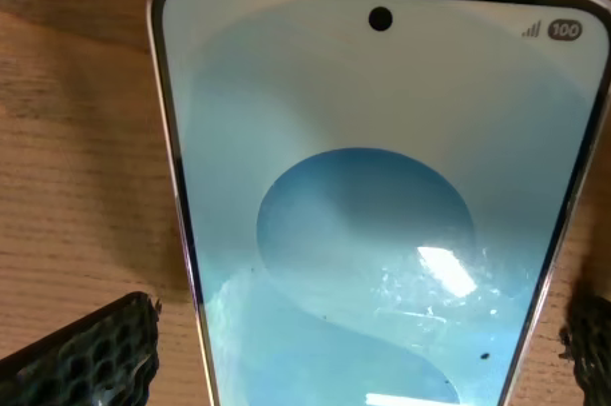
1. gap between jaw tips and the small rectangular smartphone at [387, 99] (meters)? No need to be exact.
around 0.05 m
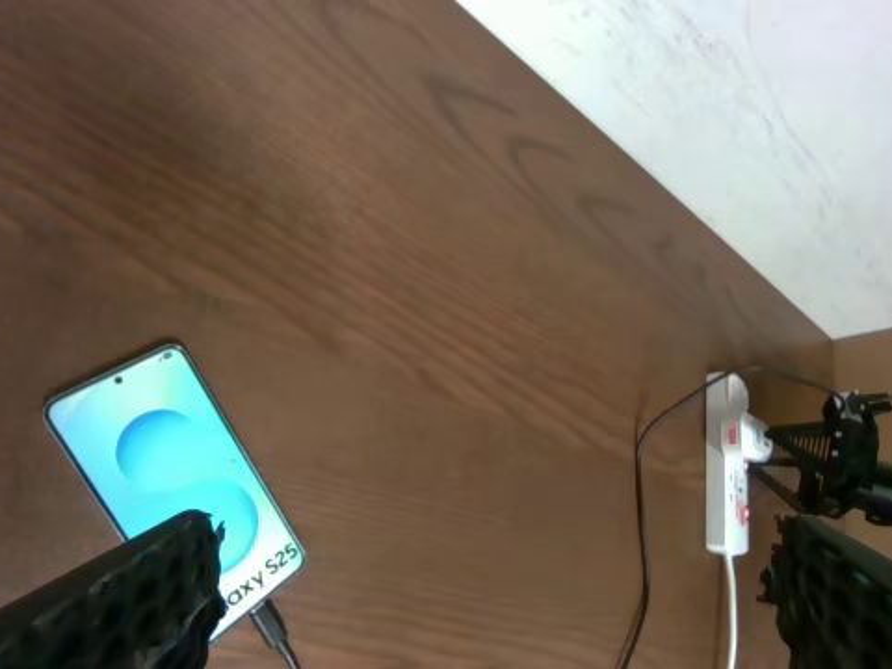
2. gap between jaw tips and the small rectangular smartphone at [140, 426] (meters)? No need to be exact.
around 0.27 m
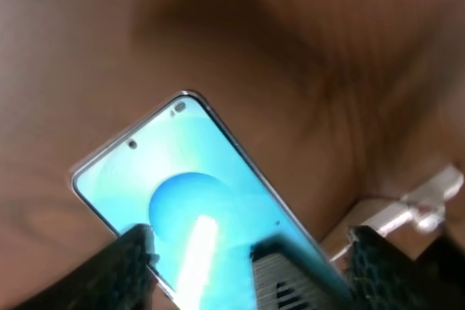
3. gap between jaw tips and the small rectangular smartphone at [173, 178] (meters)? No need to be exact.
around 0.06 m
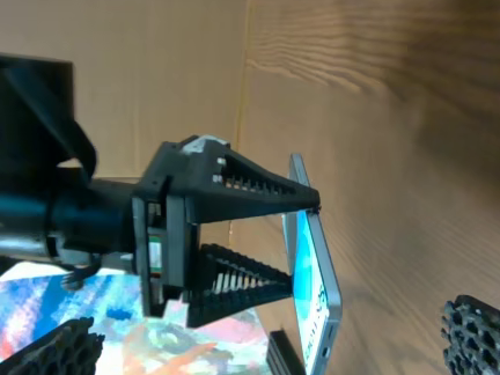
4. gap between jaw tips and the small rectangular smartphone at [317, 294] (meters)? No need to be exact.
around 0.10 m
